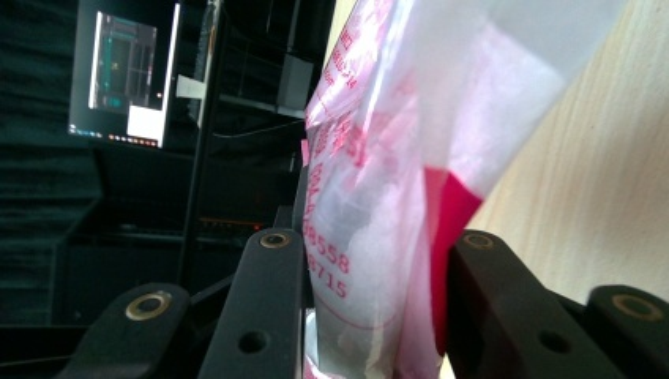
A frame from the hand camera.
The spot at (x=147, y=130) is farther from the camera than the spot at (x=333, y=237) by 1557 millimeters.
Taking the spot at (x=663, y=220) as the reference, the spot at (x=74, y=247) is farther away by 1393 millimeters.
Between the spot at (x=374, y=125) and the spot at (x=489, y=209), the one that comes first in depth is the spot at (x=374, y=125).
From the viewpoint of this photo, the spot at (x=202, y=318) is 65 millimeters away.
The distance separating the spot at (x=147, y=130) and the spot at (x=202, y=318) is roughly 1807 millimeters.
